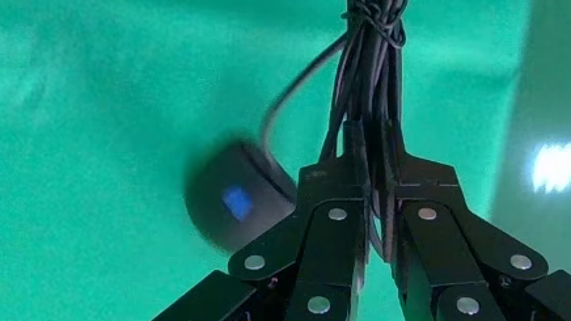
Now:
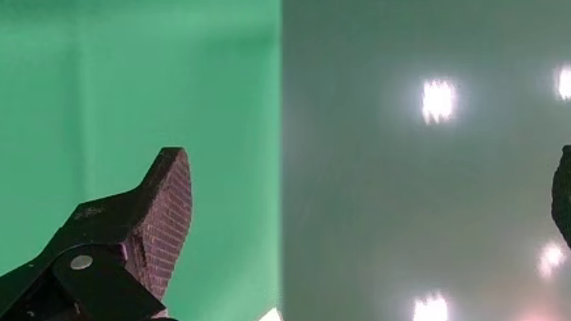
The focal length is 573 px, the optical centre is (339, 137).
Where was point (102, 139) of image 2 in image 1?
hidden
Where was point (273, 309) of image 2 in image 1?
out of view
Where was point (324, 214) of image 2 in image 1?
hidden
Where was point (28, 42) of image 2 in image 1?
[295, 47]
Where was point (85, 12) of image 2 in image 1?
hidden
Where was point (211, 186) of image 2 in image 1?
hidden
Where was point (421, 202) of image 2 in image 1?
out of view
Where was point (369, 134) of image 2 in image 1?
out of view
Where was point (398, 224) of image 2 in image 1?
out of view
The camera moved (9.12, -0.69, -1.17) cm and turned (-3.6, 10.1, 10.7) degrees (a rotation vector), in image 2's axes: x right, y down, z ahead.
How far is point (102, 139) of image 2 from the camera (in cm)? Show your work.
Same point in image 1: hidden, so can't triangulate
Estimated depth ≈ 38.6 cm
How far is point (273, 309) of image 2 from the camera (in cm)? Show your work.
Same point in image 1: out of view, so can't triangulate
Estimated depth ≈ 49.8 cm
